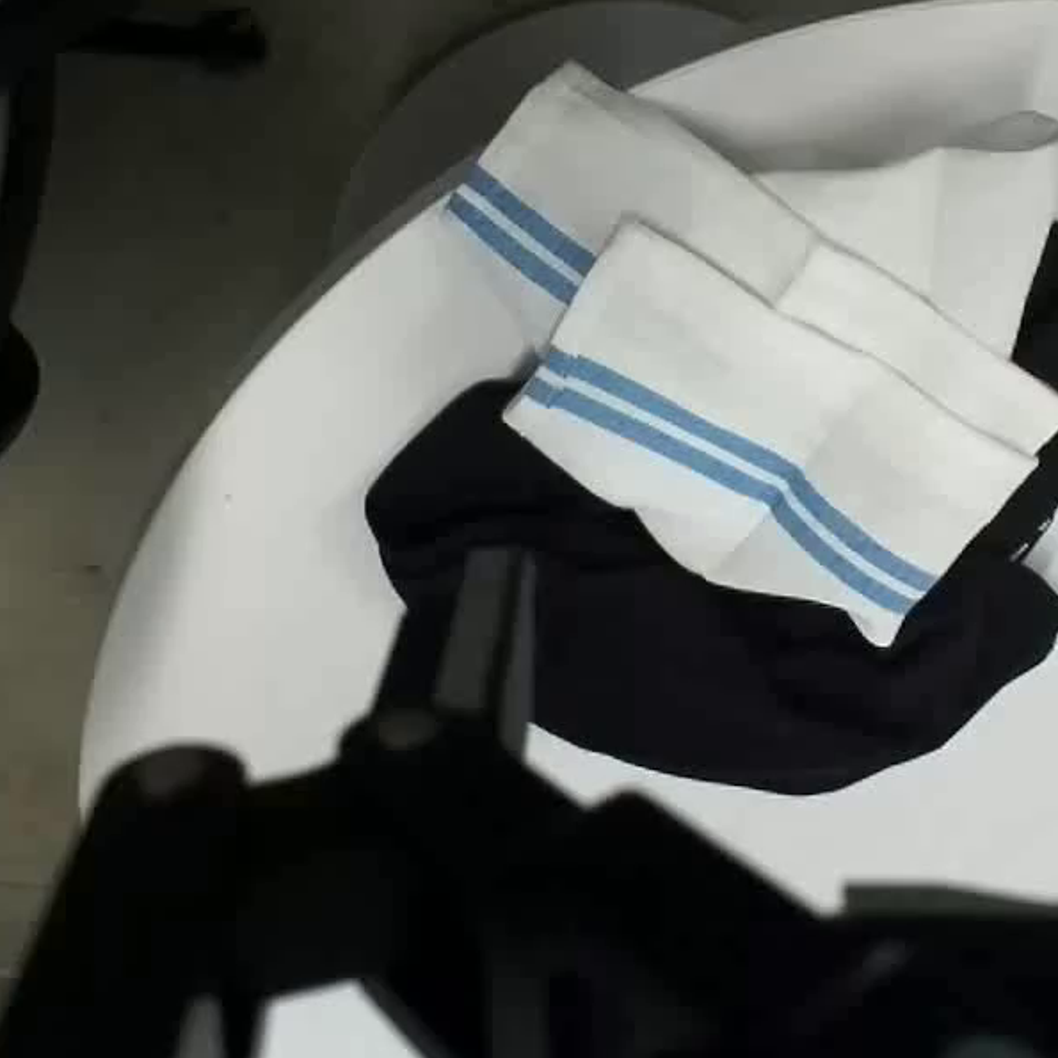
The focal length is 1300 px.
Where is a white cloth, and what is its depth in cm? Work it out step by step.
Location: (813, 484)
Opposite edges: (555, 330), (948, 562)
Apparent size = sqrt((948 - 555)^2 + (562 - 330)^2) = 456 px
Physical size ≈ 19.9 cm
Depth = focal length * physical size / apparent size = 1300 * 19.9 / 456 = 56.7 cm
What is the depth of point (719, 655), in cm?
62.2
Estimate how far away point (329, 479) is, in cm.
59.4
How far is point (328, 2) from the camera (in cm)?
126.8
